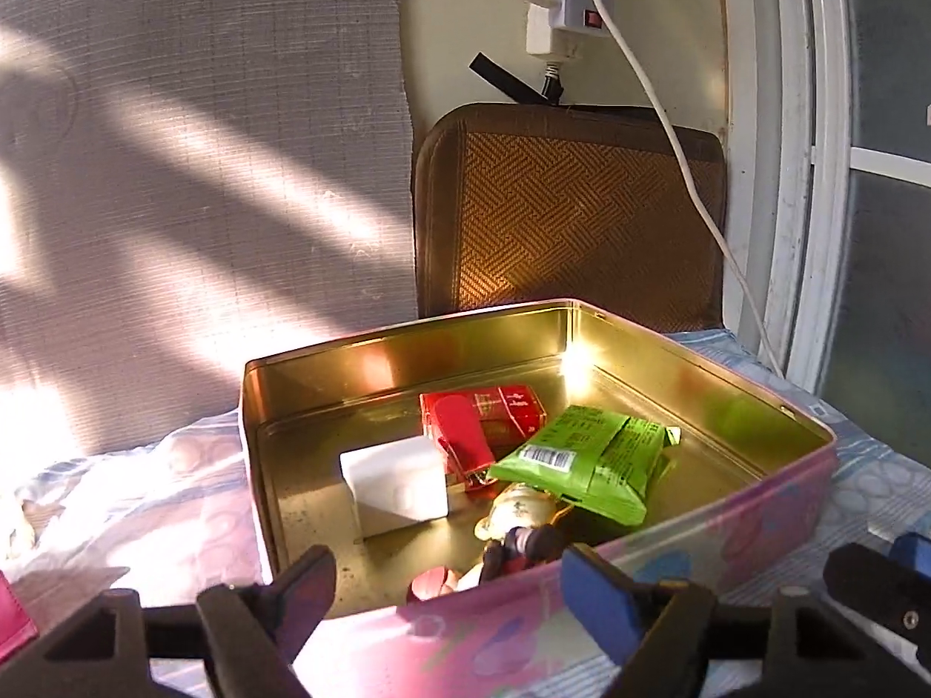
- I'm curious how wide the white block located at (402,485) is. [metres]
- approximately 0.055 m
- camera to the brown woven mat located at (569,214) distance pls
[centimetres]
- approximately 47.1 cm
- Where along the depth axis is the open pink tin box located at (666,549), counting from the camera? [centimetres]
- approximately 21.5 cm
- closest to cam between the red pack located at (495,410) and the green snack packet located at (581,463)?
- the green snack packet
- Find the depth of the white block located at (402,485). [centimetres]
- approximately 31.1 cm
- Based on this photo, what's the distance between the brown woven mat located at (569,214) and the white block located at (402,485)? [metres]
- approximately 0.308 m
